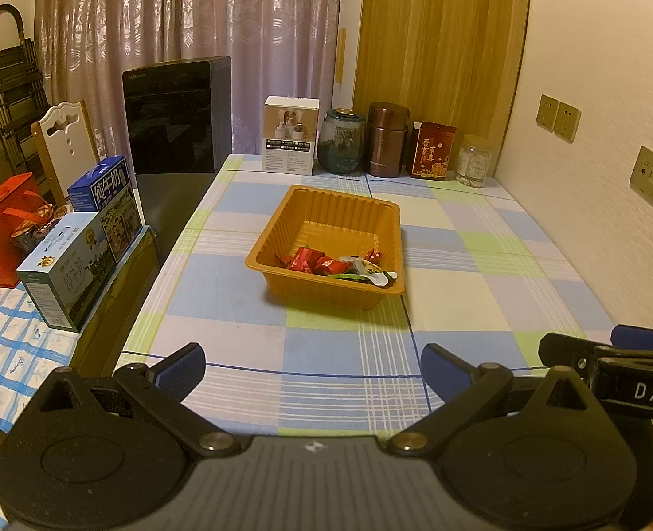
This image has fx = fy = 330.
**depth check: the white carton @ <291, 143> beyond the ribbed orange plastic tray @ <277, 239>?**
Yes

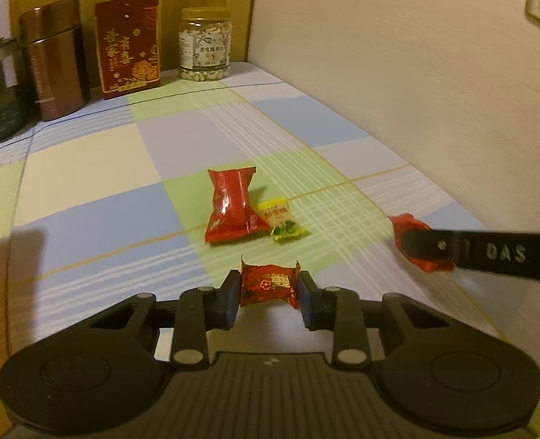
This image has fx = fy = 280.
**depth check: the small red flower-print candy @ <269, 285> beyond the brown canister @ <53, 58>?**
No

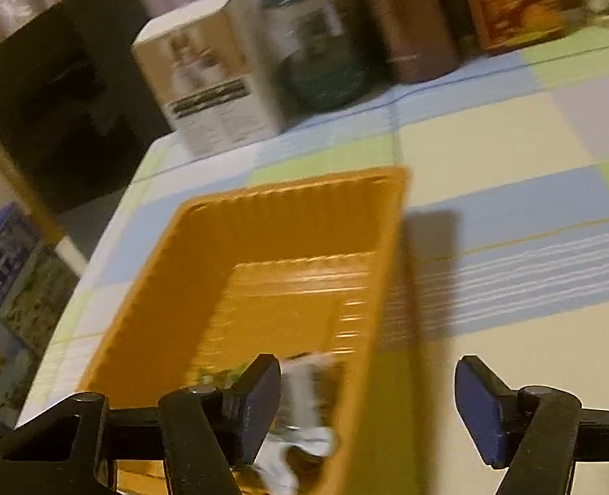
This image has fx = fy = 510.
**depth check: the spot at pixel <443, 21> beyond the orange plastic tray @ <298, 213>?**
Yes

